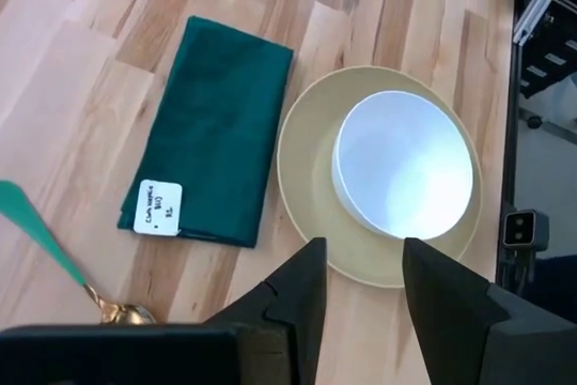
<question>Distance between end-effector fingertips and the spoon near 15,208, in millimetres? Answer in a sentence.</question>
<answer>Right now, the spoon near 15,208 is 333 mm from the gripper tips.</answer>
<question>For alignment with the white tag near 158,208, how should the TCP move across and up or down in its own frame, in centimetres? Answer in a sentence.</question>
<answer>The in-plane displacement from the gripper axis to the white tag near 158,208 amounts to 17.5 cm left and 6.1 cm down.</answer>
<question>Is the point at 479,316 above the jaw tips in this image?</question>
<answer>No.</answer>
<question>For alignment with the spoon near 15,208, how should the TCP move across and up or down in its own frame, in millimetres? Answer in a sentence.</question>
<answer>In gripper coordinates, pointing the fingers straight at the spoon near 15,208 calls for a shift of 283 mm left and 52 mm down.</answer>
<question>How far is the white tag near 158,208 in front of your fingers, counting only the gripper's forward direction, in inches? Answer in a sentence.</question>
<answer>Ignoring sideways offset, the white tag near 158,208 is ahead of the fingertips along the tool axis by 7.5 in.</answer>
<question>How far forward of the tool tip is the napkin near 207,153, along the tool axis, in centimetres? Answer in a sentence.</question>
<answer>Along the gripper's pointing direction, the napkin near 207,153 lies ahead of the fingertips by 24.1 cm.</answer>
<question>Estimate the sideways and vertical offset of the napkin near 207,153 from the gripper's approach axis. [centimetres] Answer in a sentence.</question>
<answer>The in-plane displacement from the gripper axis to the napkin near 207,153 amounts to 14.3 cm left and 2.3 cm down.</answer>
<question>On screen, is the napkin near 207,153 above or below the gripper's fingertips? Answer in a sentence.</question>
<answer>The napkin near 207,153 appears above the gripper's fingertips in the image.</answer>
